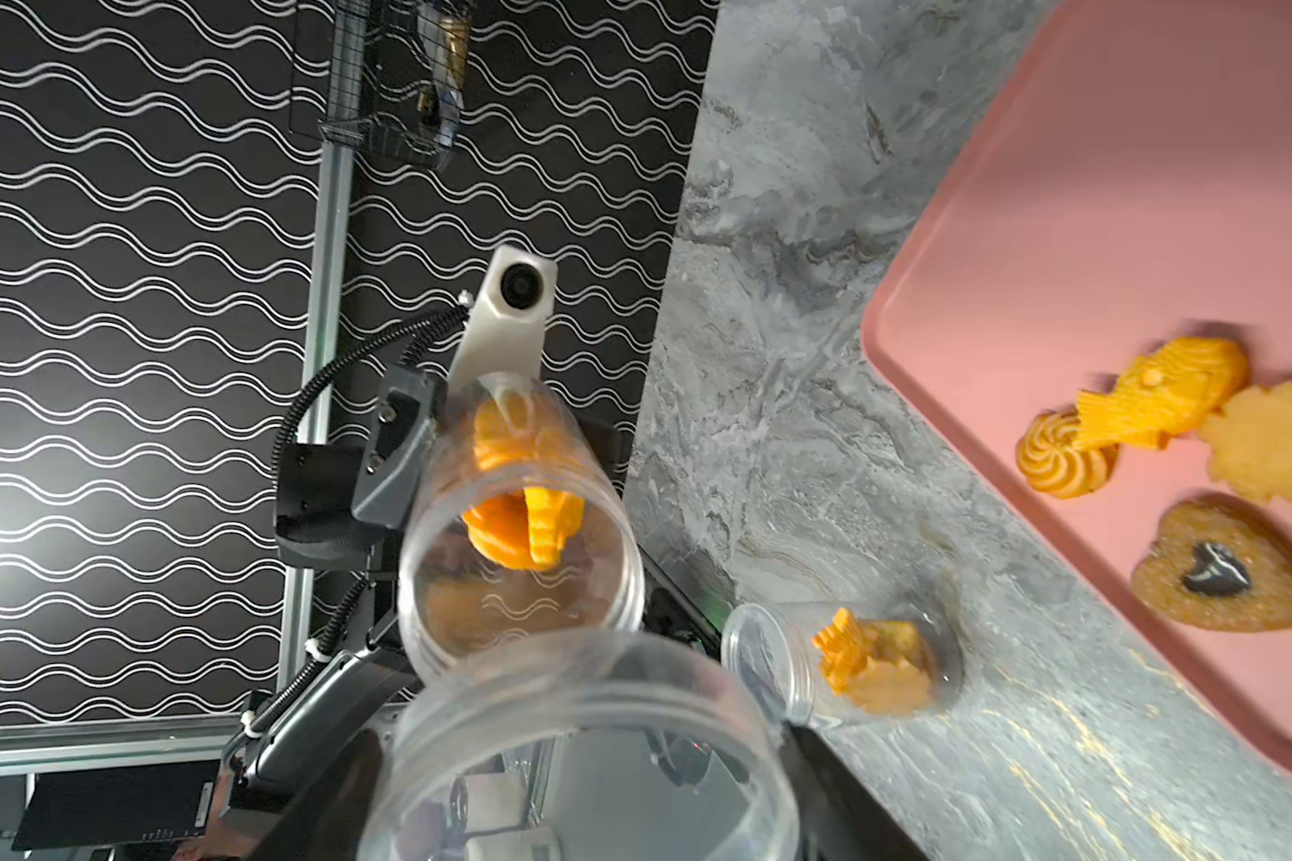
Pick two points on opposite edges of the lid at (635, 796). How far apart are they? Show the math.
Actual size: about 5.6 cm
Opposite edges: (375, 796), (793, 796)
Size in pixels = 793 - 375 = 418 px
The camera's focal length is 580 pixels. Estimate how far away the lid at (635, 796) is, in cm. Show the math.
Depth = focal length * actual size / size in pixels = 580 * 5.6 / 418 = 7.8 cm
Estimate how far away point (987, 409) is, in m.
0.332
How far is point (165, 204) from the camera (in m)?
0.574
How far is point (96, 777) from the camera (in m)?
0.720
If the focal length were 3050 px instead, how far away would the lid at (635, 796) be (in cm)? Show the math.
Depth = focal length * actual size / size in pixels = 3050 * 5.6 / 418 = 40.9 cm
